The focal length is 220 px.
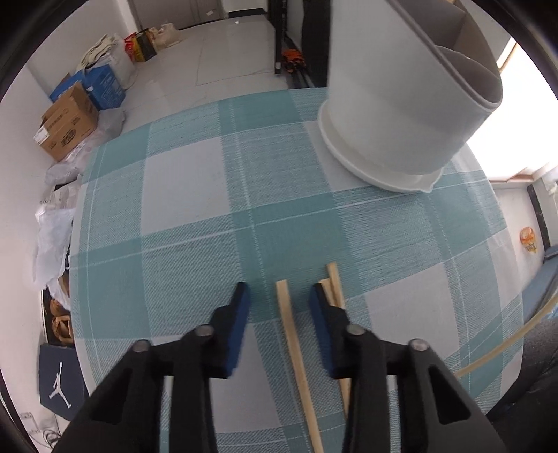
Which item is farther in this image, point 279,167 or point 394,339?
point 279,167

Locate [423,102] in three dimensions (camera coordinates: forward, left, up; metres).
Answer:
(0.065, -0.065, 0.061)

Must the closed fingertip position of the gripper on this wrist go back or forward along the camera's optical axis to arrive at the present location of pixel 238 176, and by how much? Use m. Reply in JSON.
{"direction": "forward", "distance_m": 0.019}

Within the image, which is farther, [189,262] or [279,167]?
[279,167]

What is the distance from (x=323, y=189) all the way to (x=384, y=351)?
113mm

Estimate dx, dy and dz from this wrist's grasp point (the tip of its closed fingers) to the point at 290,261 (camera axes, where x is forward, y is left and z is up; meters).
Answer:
(0.001, -0.008, 0.020)

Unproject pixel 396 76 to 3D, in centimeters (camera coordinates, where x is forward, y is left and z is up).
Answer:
(6.3, -5.1, 7.1)

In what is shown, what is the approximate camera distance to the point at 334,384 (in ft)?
0.353

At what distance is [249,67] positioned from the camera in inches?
32.22

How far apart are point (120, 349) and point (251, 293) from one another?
0.110 metres

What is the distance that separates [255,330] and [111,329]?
110mm

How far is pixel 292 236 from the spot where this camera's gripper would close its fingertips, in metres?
0.037

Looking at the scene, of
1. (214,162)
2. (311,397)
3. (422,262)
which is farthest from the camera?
(214,162)

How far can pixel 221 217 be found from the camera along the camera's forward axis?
140 millimetres

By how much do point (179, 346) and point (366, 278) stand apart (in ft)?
0.370

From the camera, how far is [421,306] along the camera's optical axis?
0.121 metres

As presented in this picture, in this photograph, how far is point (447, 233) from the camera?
0.137 metres

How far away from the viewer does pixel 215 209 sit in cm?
14.2

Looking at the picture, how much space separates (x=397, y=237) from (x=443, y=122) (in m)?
0.087

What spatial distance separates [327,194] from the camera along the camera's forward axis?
0.146 m

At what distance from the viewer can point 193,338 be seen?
7.2 cm

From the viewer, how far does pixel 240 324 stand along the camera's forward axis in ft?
0.292

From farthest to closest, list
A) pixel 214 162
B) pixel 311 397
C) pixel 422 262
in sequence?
pixel 214 162 > pixel 422 262 > pixel 311 397

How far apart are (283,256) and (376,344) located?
0.079 metres

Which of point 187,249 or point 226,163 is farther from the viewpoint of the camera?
point 226,163

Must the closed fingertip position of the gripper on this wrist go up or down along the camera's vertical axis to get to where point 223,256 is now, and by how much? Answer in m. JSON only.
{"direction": "up", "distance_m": 0.023}

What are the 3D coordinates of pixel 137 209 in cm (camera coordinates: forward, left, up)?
(14.1, 10.9, 2.2)
